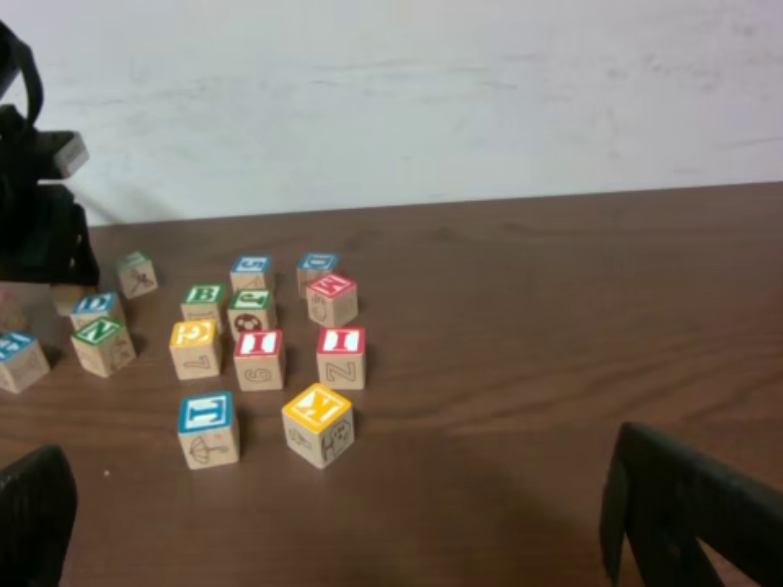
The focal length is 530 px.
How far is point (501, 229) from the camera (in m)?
0.550
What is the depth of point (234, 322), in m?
0.403
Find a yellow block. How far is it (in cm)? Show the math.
Location: (318, 406)
Edges: (299, 421), (337, 393)
Size in the image = sqrt((337 - 299)**2 + (421 - 393)**2) = 47 px
Actual size ~ 2.8 cm
Depth = focal length * actual size / size in the image = 530 * 2.8 / 47 = 31.6 cm
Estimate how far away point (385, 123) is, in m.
0.576
